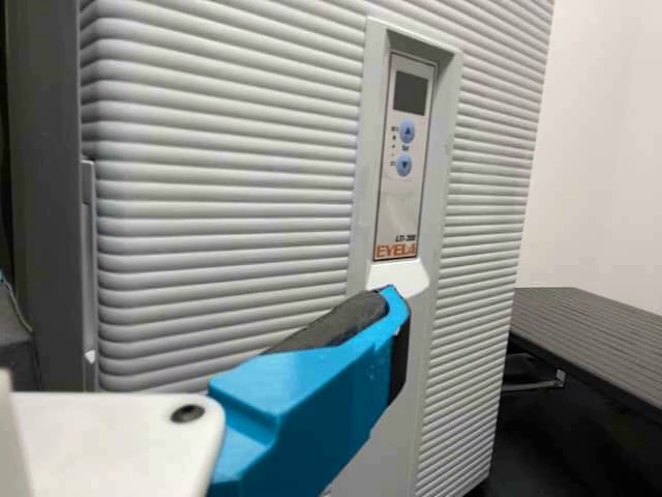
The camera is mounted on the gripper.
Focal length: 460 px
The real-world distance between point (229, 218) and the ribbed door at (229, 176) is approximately 0.02 m.
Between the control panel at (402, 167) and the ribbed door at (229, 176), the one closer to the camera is the ribbed door.
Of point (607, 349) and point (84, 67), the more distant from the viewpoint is point (607, 349).
